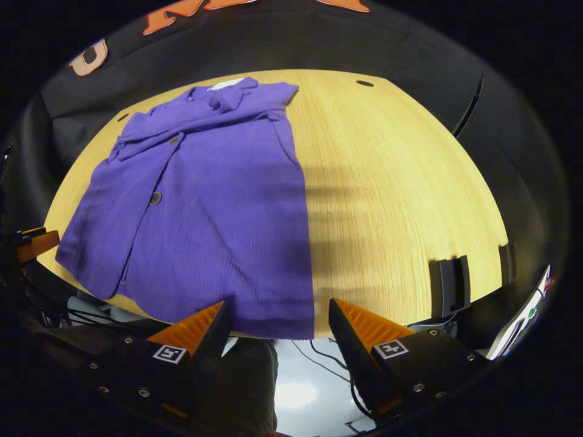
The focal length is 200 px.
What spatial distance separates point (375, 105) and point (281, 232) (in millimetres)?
387

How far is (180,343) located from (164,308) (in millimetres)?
104

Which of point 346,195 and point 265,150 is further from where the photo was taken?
point 265,150

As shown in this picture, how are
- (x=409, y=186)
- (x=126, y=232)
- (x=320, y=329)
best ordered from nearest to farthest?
1. (x=320, y=329)
2. (x=126, y=232)
3. (x=409, y=186)

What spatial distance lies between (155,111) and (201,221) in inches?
18.39

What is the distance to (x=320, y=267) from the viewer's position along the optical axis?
18.1cm

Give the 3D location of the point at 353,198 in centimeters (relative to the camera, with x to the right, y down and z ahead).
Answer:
(7.1, -2.6, 21.6)

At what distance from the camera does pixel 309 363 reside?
2.388 ft

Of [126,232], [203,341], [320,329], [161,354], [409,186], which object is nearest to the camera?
[161,354]

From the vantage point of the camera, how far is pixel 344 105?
32.6 centimetres

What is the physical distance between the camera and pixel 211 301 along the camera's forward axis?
0.15 m

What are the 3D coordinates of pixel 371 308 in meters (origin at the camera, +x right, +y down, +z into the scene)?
(0.081, 0.098, 0.161)

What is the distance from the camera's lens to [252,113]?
0.28m

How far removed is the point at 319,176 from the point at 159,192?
207mm

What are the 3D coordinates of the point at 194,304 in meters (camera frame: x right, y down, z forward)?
(-0.091, 0.094, 0.152)

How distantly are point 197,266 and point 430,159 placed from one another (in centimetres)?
37.7

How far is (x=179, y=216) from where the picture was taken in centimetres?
19.3

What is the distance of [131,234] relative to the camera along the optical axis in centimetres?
18.2

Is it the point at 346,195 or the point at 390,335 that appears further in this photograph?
the point at 346,195

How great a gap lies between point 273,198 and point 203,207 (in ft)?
0.26

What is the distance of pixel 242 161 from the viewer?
237 millimetres

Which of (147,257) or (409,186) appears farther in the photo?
(409,186)

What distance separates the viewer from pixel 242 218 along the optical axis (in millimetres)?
197
